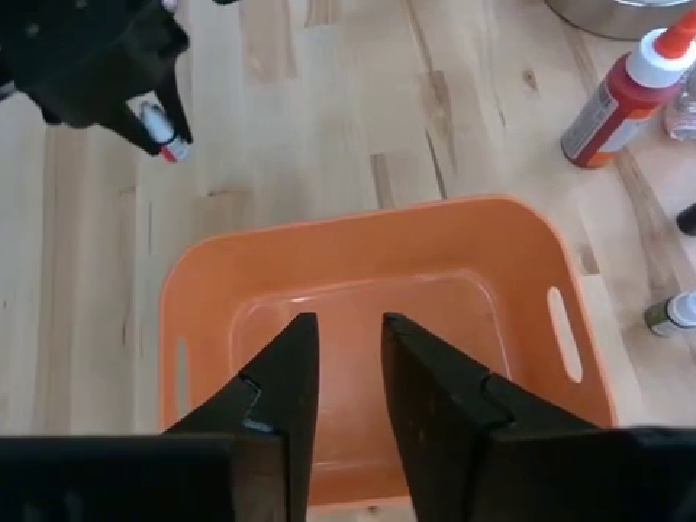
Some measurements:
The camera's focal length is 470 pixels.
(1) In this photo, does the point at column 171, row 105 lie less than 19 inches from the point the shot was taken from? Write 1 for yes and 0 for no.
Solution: 1
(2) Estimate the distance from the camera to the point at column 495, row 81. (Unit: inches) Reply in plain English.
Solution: Maybe 14.3 inches.
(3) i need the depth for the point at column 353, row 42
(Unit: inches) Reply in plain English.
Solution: About 15.0 inches from the camera.
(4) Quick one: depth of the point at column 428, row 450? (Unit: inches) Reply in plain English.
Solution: 3.3 inches or so.
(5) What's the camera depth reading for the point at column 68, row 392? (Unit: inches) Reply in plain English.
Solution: 11.8 inches.
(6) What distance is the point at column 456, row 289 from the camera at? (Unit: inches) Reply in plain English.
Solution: Maybe 12.2 inches.
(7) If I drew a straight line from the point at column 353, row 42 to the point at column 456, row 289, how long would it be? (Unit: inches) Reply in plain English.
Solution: About 8.6 inches apart.
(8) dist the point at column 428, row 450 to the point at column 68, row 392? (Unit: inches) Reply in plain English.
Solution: Best guess: 11.8 inches.
